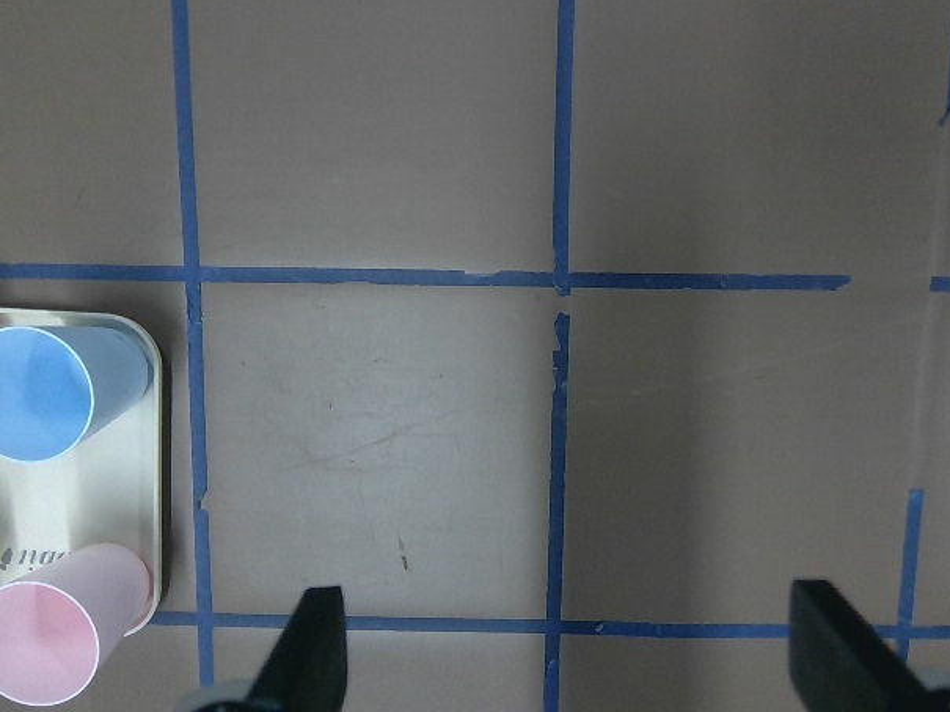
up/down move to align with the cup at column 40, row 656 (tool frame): 17.0 cm down.
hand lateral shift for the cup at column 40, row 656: 30.2 cm to the left.
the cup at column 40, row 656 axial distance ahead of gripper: 26.6 cm.
